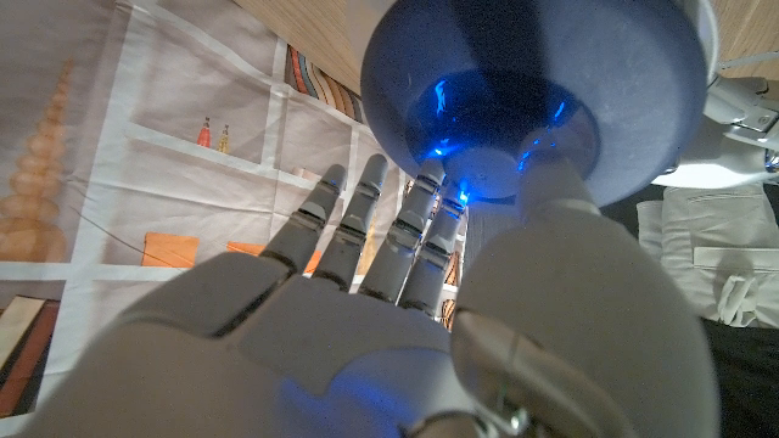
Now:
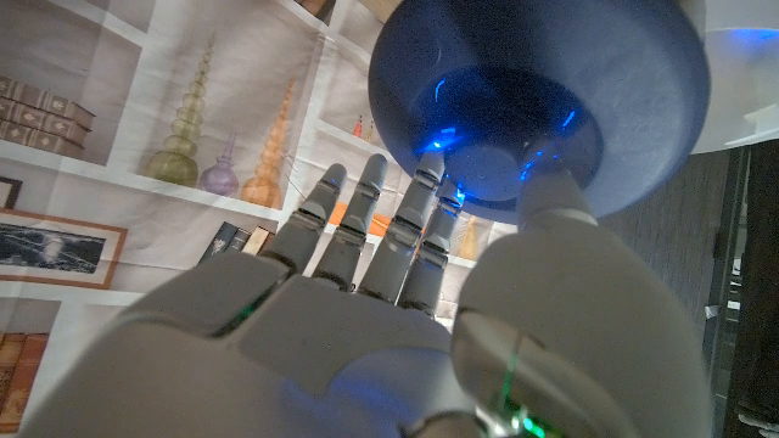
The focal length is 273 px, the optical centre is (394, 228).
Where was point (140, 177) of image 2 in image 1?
out of view
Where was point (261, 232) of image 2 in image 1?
[27, 304]
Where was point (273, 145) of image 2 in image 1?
[38, 165]
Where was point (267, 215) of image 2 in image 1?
[37, 276]
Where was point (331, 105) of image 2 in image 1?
[154, 103]
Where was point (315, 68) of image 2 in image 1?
[117, 50]
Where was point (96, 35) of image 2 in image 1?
out of view
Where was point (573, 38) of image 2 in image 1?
moved
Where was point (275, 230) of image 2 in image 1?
[60, 294]
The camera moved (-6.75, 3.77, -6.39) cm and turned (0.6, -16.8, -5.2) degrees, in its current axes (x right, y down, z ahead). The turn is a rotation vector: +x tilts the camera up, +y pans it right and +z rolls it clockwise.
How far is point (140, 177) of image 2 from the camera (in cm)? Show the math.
In image 1: out of view, so can't triangulate
Estimated depth ≈ 35.5 cm
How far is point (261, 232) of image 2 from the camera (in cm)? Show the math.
In image 1: (27, 304)
Lens distortion: small
Without the rotation = (27, 304) rotated by (-0.6, 16.8, 5.2) degrees = (188, 265)
Parallax in x = 188 − 261 = -73 px
Pixels from centre = 188 − 394 = -206 px
Depth = (focal length × move right − pixels from centre × move ahead) ÷ parallax = (273 × (-6.75) − (-206) × (-6.39)) ÷ (-73) = (-1842.75 − 1316.34) ÷ (-73) = -3159.09 ÷ (-73) = 43.3 cm
